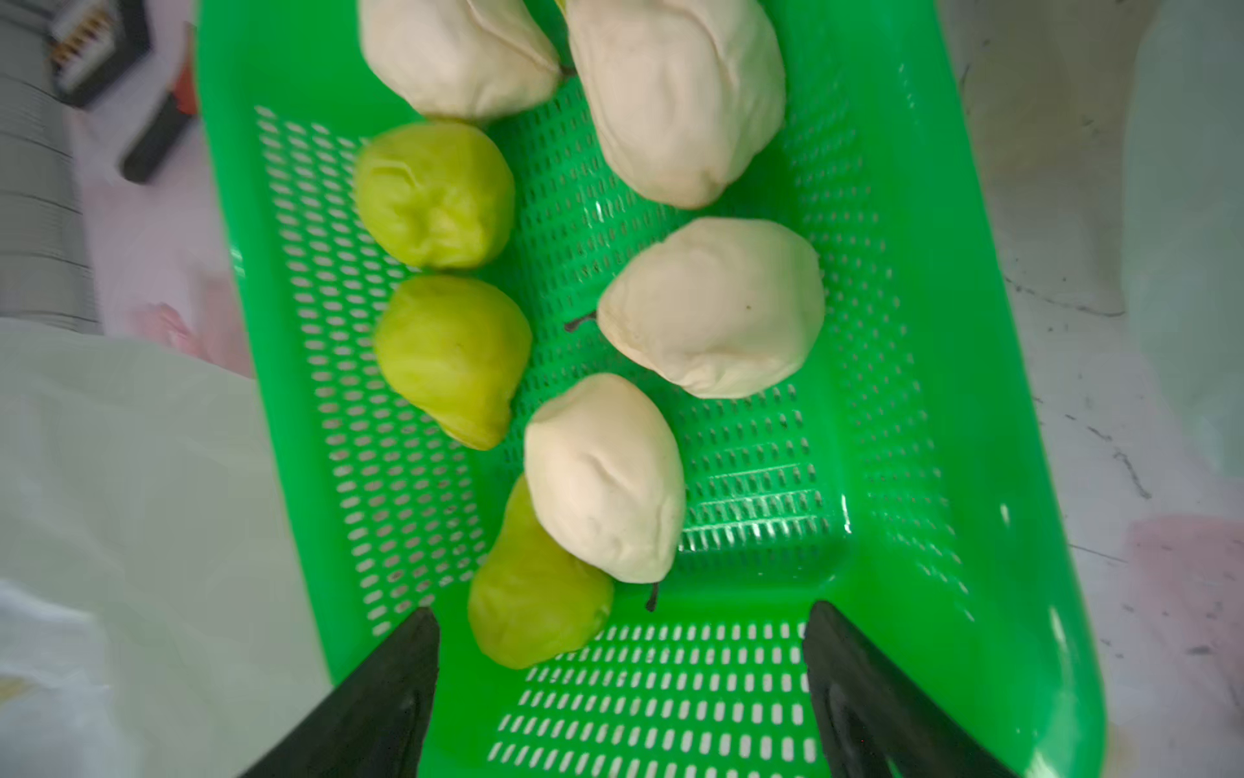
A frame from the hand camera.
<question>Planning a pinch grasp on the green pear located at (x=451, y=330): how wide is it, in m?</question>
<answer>That'd be about 0.069 meters.</answer>
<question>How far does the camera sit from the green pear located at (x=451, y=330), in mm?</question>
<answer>196 millimeters, roughly.</answer>
